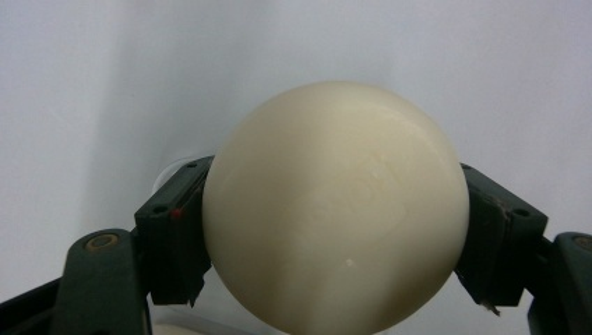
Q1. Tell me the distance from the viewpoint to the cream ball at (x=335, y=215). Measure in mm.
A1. 68 mm.

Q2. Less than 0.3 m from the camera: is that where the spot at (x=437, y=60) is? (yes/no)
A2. yes

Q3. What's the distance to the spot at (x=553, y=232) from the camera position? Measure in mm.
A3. Close to 157 mm.

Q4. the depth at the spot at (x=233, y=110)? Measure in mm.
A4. 156 mm or so.

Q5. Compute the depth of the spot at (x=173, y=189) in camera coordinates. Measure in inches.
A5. It's roughly 3.1 in from the lens.

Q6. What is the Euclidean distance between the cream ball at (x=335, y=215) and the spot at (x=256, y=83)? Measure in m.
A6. My estimate is 0.105 m.

